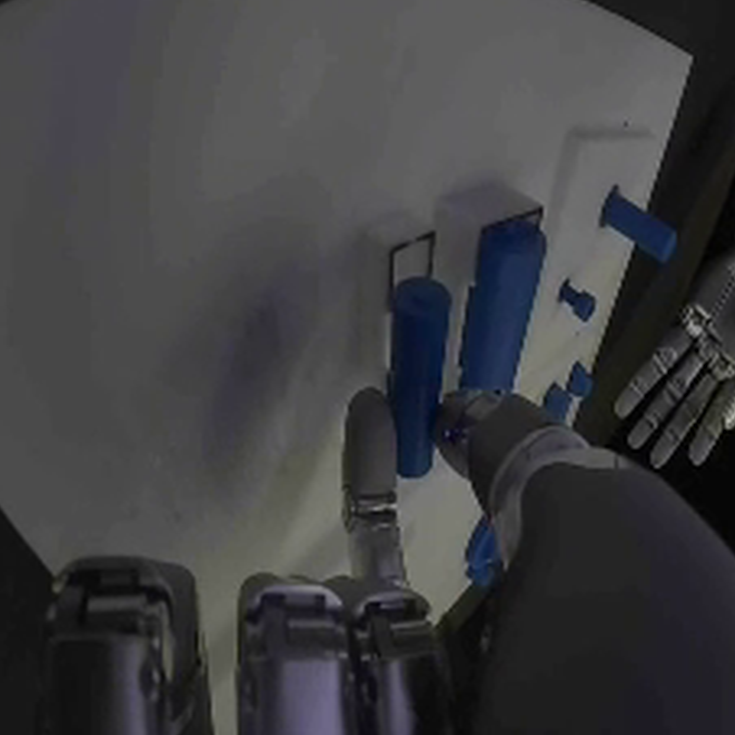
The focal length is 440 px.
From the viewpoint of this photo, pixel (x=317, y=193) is 12 centimeters away.
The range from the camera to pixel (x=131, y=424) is 11 centimeters.
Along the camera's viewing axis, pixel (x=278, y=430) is 14 centimeters out.
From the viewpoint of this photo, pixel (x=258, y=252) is 11 centimeters away.
